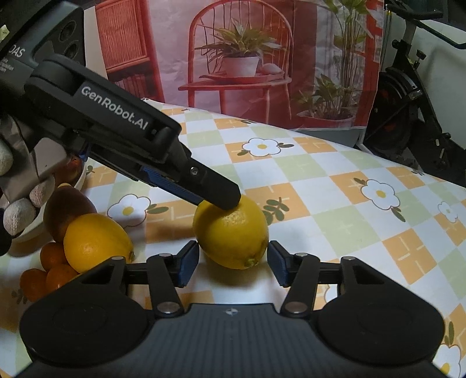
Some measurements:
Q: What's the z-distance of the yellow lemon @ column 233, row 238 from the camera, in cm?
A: 12.7 centimeters
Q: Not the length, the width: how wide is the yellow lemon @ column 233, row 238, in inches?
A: 1.8 inches
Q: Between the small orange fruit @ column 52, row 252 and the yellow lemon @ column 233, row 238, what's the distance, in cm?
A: 16.7 centimeters
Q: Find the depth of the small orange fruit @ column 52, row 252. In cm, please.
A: 14.1 centimeters
